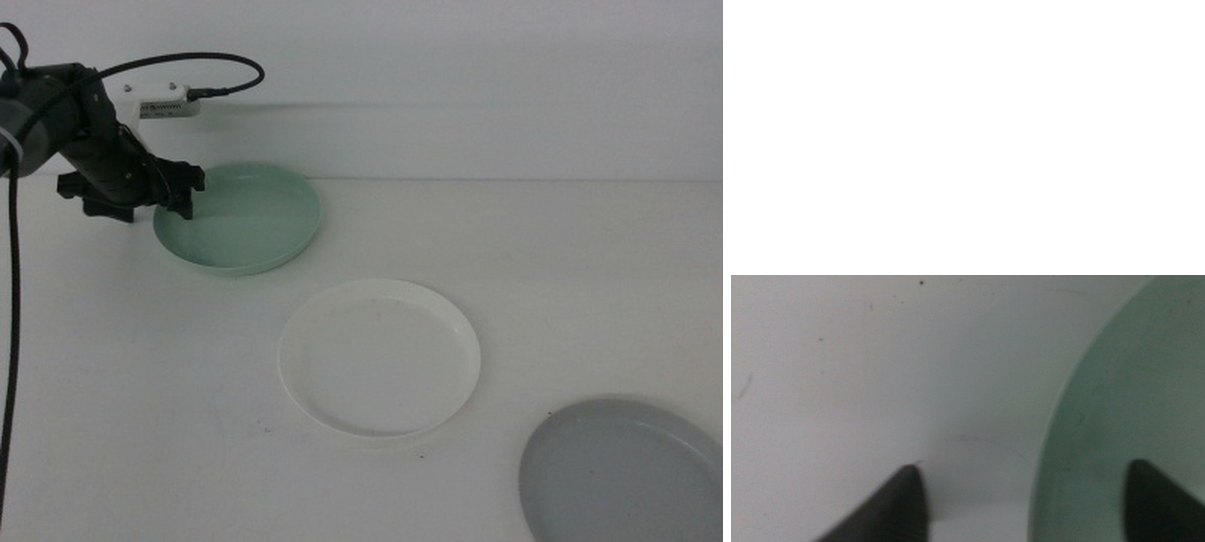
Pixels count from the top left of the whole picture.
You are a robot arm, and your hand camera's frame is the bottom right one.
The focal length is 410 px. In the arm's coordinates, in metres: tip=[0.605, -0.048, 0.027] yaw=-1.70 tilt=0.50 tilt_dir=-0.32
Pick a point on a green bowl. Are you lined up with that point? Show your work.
Green bowl: at (1181, 394)
Going straight down, the gripper lands at: (1022, 487)
Gap right in the image ≈ 0.057 m
Gap up in the image ≈ 0.029 m
Image right, in the arm's axes = (cos(yaw), sin(yaw)) = (cos(-1.70), sin(-1.70)) = (-0.129, -0.992)
Image up, in the arm's axes = (-sin(yaw), cos(yaw)) = (0.992, -0.129)
Move = gap right · image right + gap up · image up = 0.057 · (-0.129, -0.992) + 0.029 · (0.992, -0.129) = (0.021, -0.060) m
New position = tip + move = (0.605, -0.048) + (0.021, -0.060) = (0.626, -0.108) m
Length of the move = √(0.021² + (-0.060)²) = 0.064 m
Lined up (within 0.02 m)? 0.064 ≥ 0.02, so no
